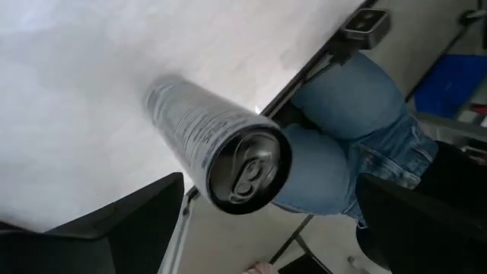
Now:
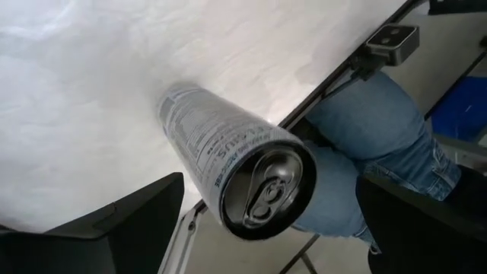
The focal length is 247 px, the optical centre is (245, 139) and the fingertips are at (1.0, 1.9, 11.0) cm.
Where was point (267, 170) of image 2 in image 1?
[247, 152]
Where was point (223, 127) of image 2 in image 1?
[206, 116]
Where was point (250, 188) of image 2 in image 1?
[233, 168]
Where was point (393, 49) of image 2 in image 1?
[367, 34]
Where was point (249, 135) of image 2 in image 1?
[229, 121]
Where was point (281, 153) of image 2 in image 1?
[259, 135]
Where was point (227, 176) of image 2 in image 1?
[211, 158]
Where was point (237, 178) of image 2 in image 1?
[221, 160]
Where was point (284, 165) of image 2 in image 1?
[262, 146]
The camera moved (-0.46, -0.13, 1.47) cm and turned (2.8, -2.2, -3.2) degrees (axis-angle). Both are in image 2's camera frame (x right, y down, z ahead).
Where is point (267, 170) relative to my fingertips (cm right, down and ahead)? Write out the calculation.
Match in image 1: (247, 152)
Lens distortion: small
Corrected for the turn = (247, 152) rotated by (-2.8, 2.2, 3.2) degrees = (255, 165)
Disparity in x = 255 - 267 = -12 px
Pixels from centre = 255 - 245 = 10 px
Depth = (focal length * move right - pixels from centre * move ahead) / disparity = (247 * (-0.46) - 10 * 1.47) / (-12) = (-113.62 - 14.7) / (-12) = -128.32 / (-12) = 10.7 cm
Right of the camera = (x - centre x) * depth / focal length = (267 - 245) * 10.7 / 247 = 1.0 cm
Down from the camera = (y - centre y) * depth / focal length = (170 - 139) * 10.7 / 247 = 1.3 cm
From the fingertips = (right, down, depth) - fingertips = (1.0, 1.3, 10.7) - (1.0, 1.9, 11.0) = (0.0, -0.6, -0.3) cm
Is that point where the fingertips would close? yes
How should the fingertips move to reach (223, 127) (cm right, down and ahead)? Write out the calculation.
Match in image 1: (206, 116)
Lens distortion: small
Corrected for the turn = (206, 116) rotated by (-2.8, 2.2, 3.2) degrees = (217, 126)
Disparity in x = 217 - 223 = -6 px, too small to triangulate
Estimated depth ~ 13.0 cm
Right of the camera = (x - centre x) * depth / focal length = (223 - 245) * 13.0 / 247 = -1.2 cm
Down from the camera = (y - centre y) * depth / focal length = (127 - 139) * 13.0 / 247 = -0.6 cm
From the fingertips = (right, down, depth) - fingertips = (-1.2, -0.6, 13.0) - (1.0, 1.9, 11.0) = (-2.2, -2.5, 2.0) cm
Is that point where the fingertips would close? no
